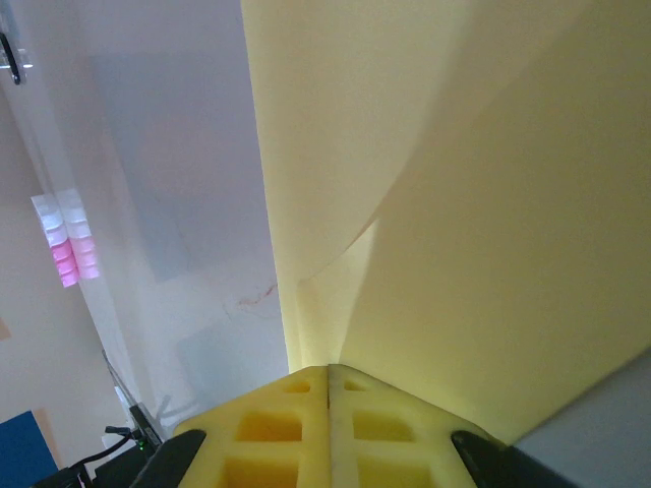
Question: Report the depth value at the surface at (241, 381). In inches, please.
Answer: 6.0 in from the camera.

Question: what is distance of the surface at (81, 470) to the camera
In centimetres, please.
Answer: Around 43.3 cm.

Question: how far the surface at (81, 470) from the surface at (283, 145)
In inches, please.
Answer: Roughly 20.1 in.

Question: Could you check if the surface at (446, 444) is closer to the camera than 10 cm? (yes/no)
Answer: yes

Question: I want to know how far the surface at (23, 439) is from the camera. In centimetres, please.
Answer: Estimated at 64.2 cm.

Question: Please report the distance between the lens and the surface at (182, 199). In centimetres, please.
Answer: 13.7 cm.

